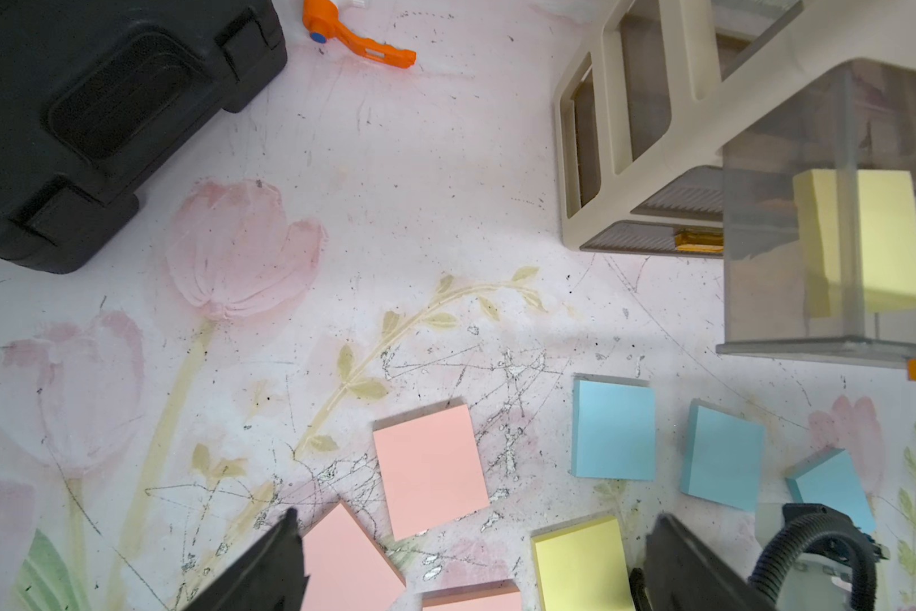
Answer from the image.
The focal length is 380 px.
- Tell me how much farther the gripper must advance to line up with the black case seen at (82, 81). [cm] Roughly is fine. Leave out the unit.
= 21
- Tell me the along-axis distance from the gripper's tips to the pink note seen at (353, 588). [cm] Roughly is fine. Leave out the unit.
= 10
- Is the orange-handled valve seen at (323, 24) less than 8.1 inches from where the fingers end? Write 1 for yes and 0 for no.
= 0
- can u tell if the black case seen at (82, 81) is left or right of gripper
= left
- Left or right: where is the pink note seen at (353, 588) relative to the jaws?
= left
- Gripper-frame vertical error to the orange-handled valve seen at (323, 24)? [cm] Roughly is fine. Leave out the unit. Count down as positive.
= -15
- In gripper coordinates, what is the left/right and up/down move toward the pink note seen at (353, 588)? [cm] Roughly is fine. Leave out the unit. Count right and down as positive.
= [-9, 19]
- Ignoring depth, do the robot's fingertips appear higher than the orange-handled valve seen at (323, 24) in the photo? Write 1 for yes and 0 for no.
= 0
